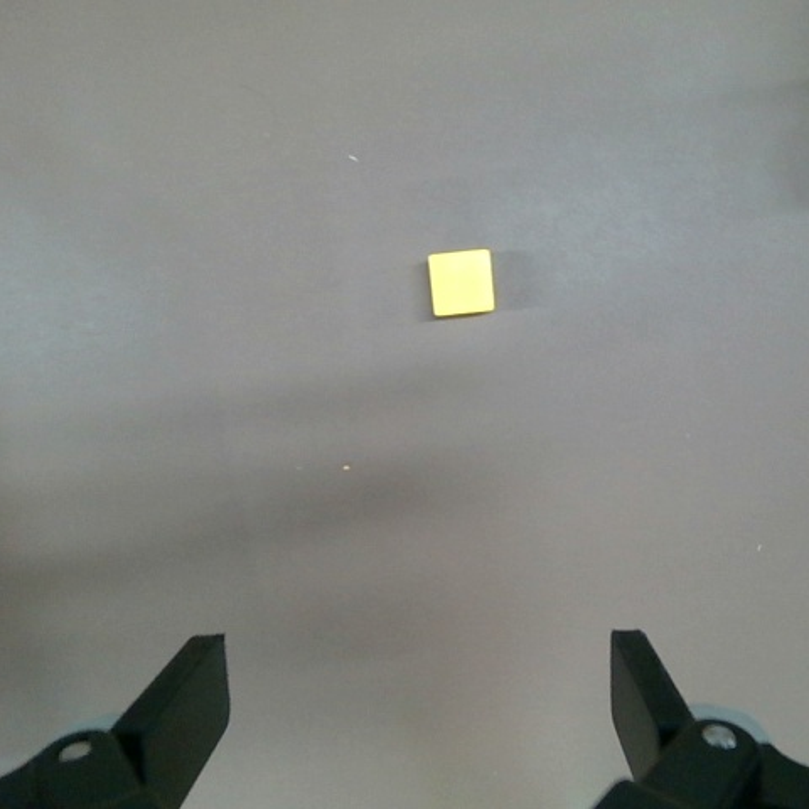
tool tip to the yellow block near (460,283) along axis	383 millimetres
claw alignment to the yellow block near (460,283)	Right by 13 millimetres and up by 116 millimetres
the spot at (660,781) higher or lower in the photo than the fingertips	Lower
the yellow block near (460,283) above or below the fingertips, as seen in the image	Above
